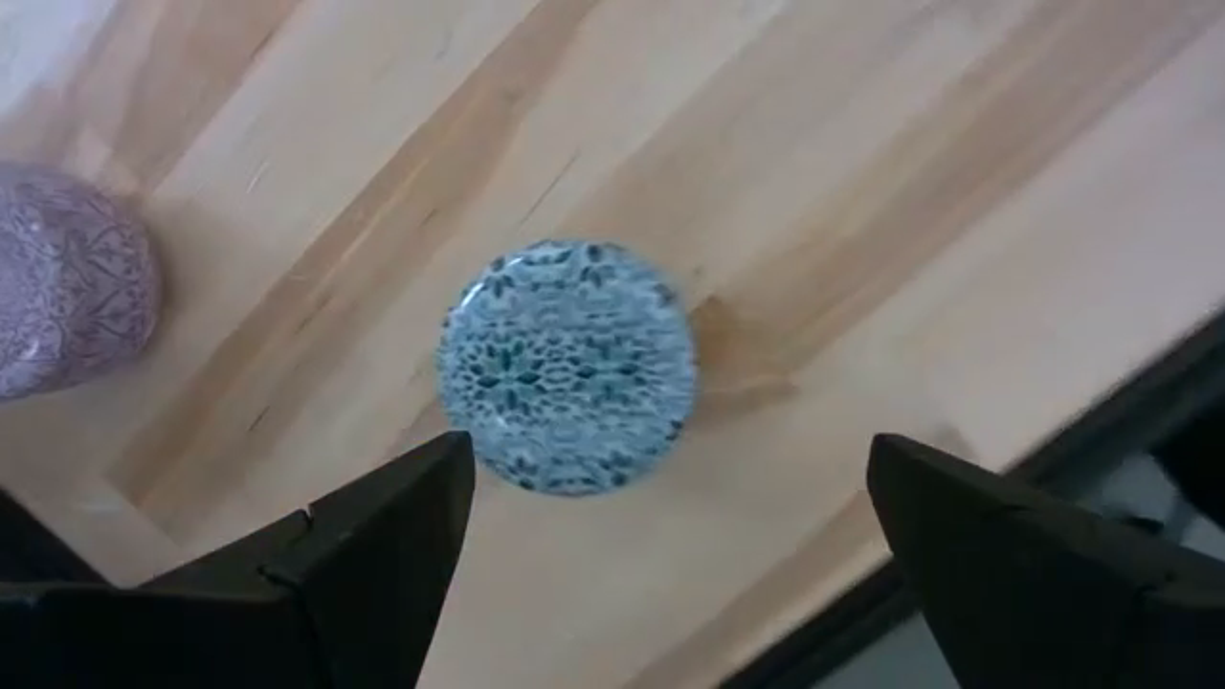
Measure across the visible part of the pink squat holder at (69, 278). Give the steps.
Real span: about 5.6 cm
Edges: (81, 178), (81, 381)
Span in pixels = 381 - 178 = 203 px
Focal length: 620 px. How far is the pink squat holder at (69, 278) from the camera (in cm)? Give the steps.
Depth = focal length * real span / span in pixels = 620 * 5.6 / 203 = 17.1 cm
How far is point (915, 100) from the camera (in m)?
0.168
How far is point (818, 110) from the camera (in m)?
0.169
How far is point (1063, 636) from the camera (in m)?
0.067
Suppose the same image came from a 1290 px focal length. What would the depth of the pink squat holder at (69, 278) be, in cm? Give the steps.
Depth = focal length * real span / span in pixels = 1290 * 5.6 / 203 = 35.6 cm
